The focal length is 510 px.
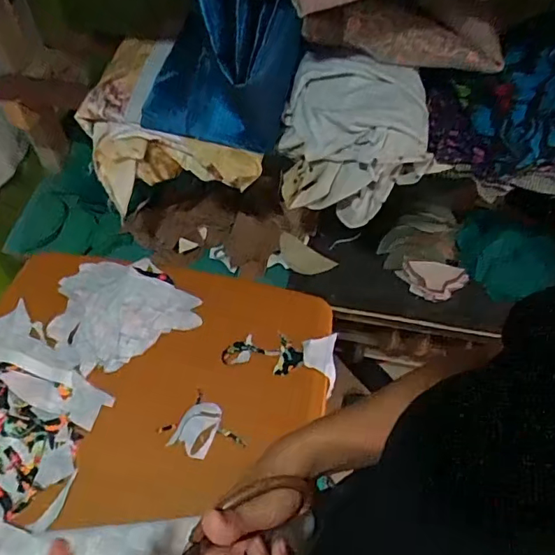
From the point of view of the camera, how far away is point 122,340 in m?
0.695

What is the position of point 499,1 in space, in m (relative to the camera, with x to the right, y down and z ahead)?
(0.246, -0.305, 0.568)

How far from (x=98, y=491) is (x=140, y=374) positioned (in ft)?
0.489

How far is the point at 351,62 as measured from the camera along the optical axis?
0.647m

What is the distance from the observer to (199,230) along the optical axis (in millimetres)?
940

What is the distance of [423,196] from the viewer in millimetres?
913

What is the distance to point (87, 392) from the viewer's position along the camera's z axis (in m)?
0.654

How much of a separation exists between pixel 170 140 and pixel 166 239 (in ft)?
0.826

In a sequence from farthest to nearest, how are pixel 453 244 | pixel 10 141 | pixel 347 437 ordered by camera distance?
pixel 10 141, pixel 453 244, pixel 347 437

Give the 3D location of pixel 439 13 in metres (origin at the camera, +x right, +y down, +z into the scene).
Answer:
(0.187, -0.306, 0.595)

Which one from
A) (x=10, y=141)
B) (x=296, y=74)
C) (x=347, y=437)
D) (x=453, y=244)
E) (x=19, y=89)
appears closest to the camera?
(x=347, y=437)

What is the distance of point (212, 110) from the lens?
66.3cm

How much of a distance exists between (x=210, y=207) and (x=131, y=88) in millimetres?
283

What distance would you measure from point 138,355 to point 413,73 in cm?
51.9

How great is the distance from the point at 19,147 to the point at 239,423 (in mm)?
749

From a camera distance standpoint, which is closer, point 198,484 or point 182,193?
point 198,484

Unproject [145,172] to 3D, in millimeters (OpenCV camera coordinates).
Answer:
(-185, -148, 722)

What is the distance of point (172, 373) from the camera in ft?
2.192

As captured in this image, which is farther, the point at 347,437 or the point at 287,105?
the point at 287,105

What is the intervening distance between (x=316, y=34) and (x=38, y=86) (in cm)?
44.1

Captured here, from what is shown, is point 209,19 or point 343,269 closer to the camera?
point 209,19

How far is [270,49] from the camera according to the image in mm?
612

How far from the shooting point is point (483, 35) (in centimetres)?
62.2
